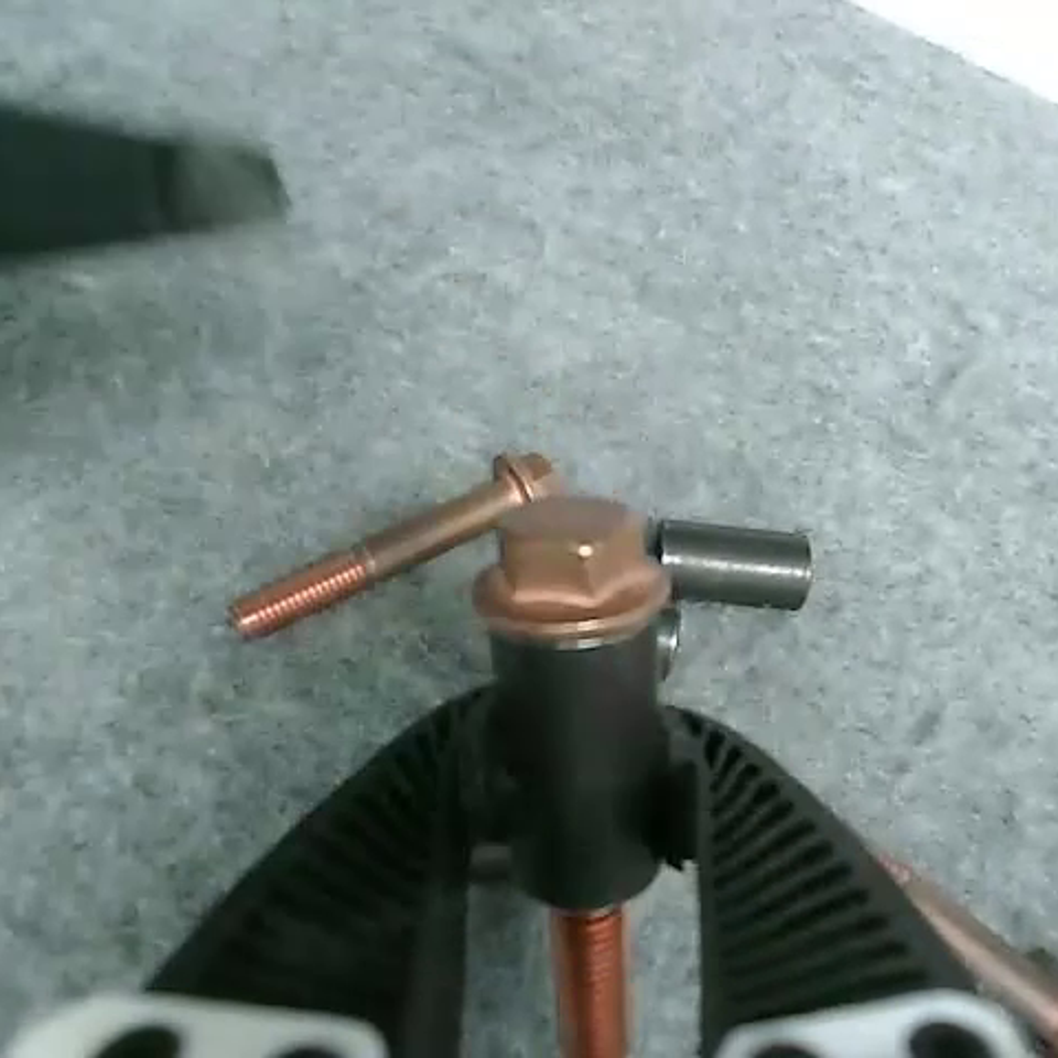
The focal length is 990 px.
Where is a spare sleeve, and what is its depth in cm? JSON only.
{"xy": [735, 563], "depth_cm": 21.6}
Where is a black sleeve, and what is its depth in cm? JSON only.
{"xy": [571, 695], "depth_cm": 10.6}
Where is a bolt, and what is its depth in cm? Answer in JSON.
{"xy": [558, 563], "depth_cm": 10.6}
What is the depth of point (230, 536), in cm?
21.2
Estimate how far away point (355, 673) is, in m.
0.198
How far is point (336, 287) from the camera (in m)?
0.263
